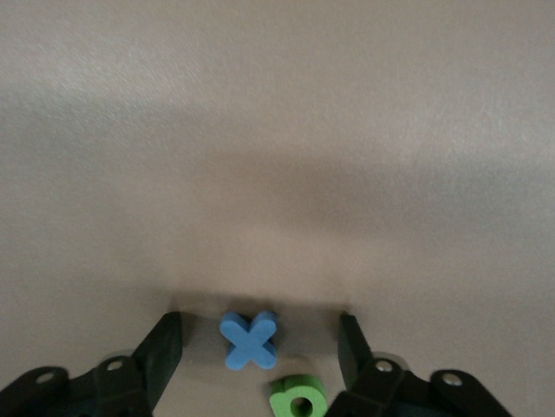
Lining up the fingers on the green letter at (x=300, y=400) means moving them 2.0 cm right and 2.5 cm down.
